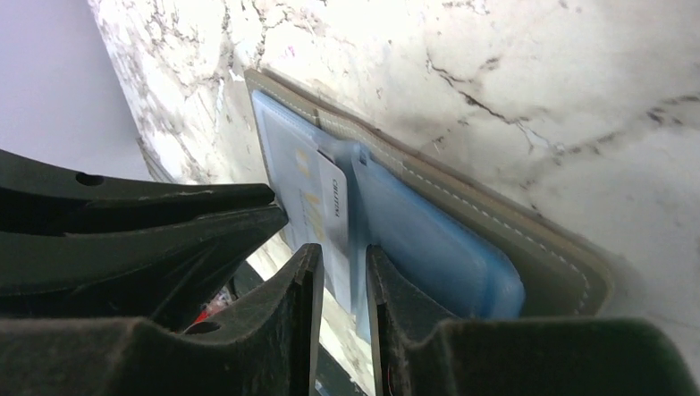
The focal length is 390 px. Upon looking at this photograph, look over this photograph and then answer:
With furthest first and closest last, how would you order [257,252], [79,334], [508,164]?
[257,252] → [508,164] → [79,334]

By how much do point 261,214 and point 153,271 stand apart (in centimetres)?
5.1

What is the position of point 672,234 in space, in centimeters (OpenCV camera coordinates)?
(5.7, 0.6, 6.7)

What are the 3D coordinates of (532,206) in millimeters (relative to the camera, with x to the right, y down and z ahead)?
(42, 2, 88)

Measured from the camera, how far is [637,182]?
6.8 centimetres

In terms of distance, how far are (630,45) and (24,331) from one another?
0.09 meters

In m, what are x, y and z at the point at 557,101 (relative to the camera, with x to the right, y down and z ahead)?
(0.041, -0.019, 0.075)

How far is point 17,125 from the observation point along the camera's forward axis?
57.0 cm

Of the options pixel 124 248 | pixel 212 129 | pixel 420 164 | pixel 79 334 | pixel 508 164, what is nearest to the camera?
pixel 79 334

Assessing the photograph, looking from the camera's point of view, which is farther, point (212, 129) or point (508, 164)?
point (212, 129)

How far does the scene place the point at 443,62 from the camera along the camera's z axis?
93 millimetres

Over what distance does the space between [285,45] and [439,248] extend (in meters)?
0.10

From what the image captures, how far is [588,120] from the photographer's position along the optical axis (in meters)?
0.07

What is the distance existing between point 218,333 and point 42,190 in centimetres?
11.8

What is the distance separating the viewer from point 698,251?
0.212 ft

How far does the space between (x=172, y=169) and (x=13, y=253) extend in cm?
39.9

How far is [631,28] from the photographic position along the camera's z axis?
61 millimetres

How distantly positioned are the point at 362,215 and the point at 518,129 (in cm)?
6.6

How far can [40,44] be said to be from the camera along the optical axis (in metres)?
0.55

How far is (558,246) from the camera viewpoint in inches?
3.39

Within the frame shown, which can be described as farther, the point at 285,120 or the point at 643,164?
the point at 285,120

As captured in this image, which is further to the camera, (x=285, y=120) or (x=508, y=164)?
(x=285, y=120)

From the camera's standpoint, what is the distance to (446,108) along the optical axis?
0.10 m
